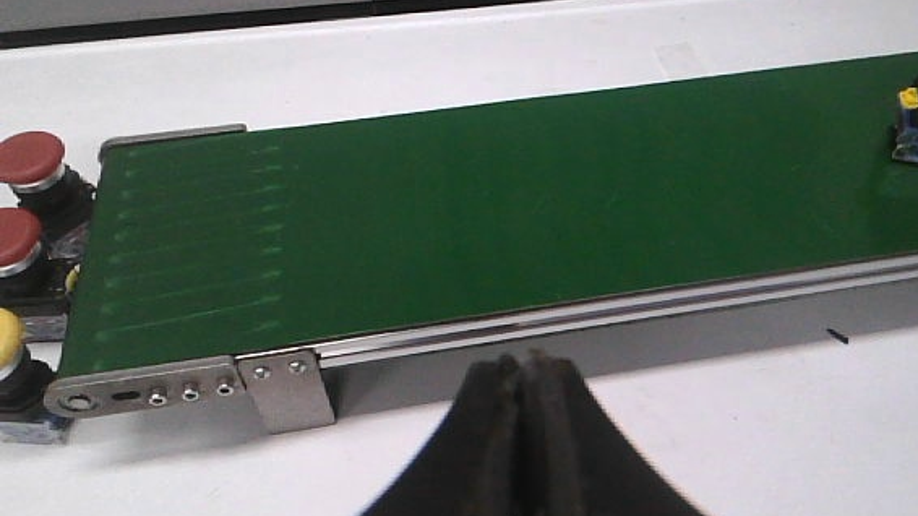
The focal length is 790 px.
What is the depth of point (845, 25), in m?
0.634
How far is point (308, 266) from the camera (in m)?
0.387
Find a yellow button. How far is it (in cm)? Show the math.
Position in the image: (10, 348)
Endpoints: (12, 313), (12, 362)
Size in pixels = 362 - 313 = 49 px
True size ~ 2.2 cm
Depth = focal length * true size / size in pixels = 790 * 2.2 / 49 = 35.5 cm
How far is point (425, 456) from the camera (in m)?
0.089
